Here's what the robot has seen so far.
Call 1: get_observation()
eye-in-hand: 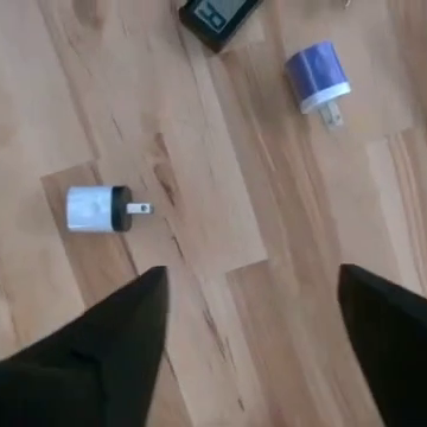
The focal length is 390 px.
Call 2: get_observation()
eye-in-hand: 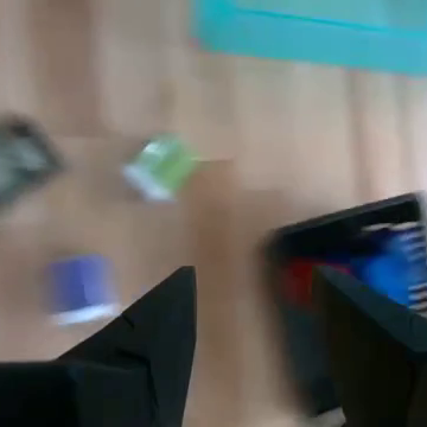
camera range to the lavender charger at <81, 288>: 203mm
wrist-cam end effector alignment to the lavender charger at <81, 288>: 87mm to the left; 53mm down
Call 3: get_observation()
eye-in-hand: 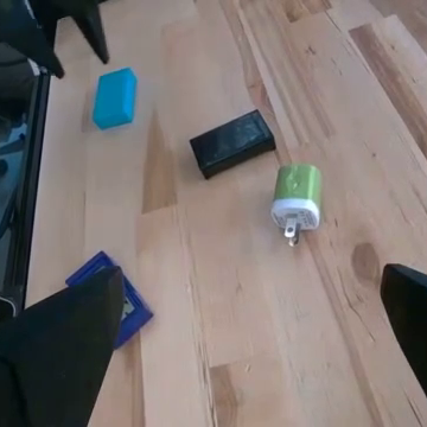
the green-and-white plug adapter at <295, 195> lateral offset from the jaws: 35mm to the right
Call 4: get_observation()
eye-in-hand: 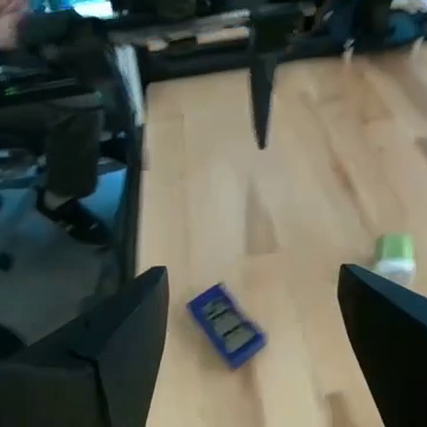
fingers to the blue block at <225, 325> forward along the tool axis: 154mm
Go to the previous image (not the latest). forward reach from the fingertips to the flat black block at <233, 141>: 206mm
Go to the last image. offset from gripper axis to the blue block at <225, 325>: 10mm to the left; 131mm down
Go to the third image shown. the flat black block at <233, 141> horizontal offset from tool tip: 4mm to the left
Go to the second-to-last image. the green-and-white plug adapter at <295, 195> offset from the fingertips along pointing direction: 139mm
